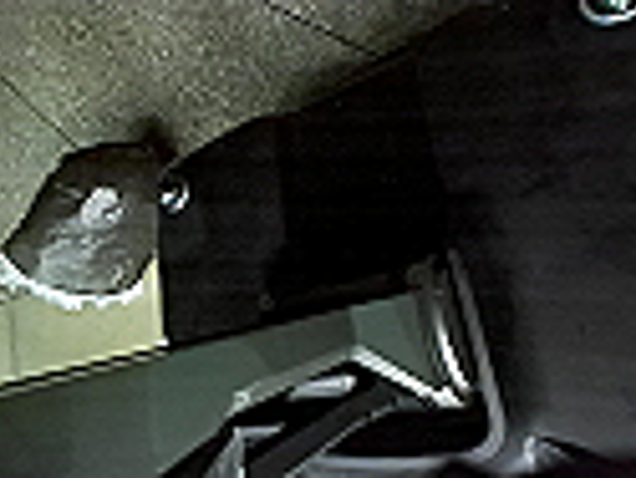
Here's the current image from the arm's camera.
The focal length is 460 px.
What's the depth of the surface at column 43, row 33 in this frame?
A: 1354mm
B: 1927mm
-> A: 1354mm
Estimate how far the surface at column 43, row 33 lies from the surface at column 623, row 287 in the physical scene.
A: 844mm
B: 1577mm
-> B: 1577mm
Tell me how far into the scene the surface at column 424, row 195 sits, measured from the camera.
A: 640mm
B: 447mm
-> B: 447mm
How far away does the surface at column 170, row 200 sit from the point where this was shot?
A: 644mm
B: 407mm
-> A: 644mm
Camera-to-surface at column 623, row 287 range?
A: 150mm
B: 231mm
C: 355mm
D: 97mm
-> C: 355mm
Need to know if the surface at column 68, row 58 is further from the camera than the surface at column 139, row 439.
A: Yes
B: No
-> A: Yes
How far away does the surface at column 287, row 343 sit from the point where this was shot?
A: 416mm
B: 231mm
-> B: 231mm
